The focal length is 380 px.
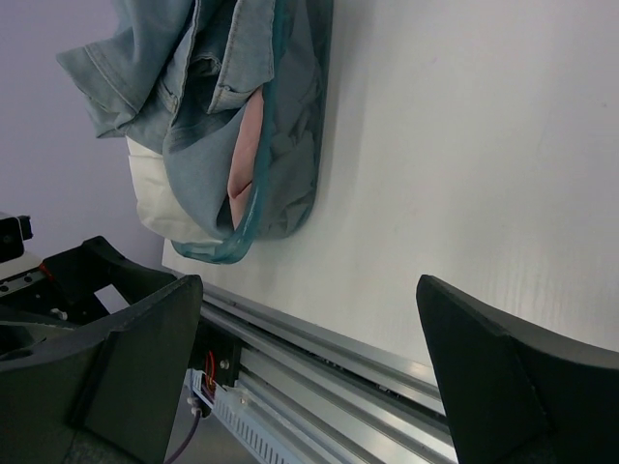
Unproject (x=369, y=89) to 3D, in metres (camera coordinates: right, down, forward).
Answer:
(0.052, -0.136, 0.350)

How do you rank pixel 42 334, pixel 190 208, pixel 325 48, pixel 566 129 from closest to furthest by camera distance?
pixel 566 129 < pixel 42 334 < pixel 190 208 < pixel 325 48

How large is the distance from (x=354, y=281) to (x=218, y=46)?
0.230 meters

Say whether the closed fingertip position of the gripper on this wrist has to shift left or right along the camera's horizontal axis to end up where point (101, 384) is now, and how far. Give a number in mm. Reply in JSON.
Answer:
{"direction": "left", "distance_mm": 43}

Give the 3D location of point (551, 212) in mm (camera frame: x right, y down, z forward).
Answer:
(139, -14, 218)

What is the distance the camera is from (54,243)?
695mm

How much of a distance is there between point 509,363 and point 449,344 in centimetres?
3.6

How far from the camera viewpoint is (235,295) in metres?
0.532

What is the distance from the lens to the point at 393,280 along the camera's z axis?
0.305 metres

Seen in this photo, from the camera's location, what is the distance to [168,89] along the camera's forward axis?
326mm

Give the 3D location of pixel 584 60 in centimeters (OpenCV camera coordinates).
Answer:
(15.4, -10.0, 21.3)

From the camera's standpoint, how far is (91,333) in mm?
90

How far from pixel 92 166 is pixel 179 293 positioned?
2.386 ft

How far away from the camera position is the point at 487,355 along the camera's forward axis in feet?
0.302

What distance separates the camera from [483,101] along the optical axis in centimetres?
25.9

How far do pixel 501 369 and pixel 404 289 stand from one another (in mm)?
211

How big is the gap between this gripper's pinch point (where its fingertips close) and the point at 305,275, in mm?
249

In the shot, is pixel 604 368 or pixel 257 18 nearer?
pixel 604 368

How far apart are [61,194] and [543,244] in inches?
30.45

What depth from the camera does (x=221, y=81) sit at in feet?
0.991

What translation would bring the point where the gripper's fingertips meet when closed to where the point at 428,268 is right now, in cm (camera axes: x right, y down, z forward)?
(8.7, 0.4, 13.0)

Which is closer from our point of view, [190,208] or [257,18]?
[257,18]

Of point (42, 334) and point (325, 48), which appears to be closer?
point (42, 334)

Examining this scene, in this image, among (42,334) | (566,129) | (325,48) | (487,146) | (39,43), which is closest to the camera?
(566,129)

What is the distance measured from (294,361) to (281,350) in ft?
0.105

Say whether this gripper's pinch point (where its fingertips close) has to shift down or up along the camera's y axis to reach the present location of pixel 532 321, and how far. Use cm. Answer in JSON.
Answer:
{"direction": "down", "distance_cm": 3.1}

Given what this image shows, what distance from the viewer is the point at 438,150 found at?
0.285m
